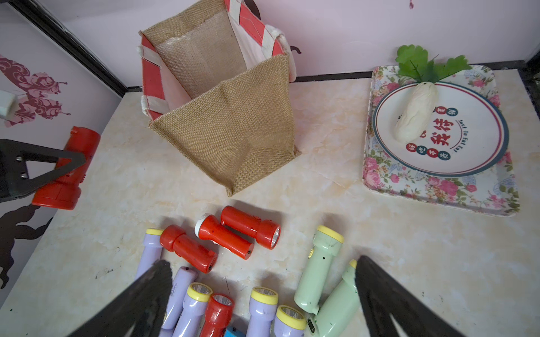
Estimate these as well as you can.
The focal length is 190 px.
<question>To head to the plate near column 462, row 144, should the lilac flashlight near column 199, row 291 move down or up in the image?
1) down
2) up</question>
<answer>2) up</answer>
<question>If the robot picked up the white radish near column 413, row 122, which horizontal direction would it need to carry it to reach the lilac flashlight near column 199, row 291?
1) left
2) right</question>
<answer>1) left</answer>
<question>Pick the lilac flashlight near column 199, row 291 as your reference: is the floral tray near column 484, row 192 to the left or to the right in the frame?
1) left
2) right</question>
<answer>2) right</answer>
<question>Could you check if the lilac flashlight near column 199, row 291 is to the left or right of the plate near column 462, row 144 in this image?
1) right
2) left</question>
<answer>2) left</answer>
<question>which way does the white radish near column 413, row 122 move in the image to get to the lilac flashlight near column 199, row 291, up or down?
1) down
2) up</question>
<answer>1) down</answer>
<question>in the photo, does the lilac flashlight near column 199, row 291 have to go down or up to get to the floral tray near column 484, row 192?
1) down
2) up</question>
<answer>2) up</answer>
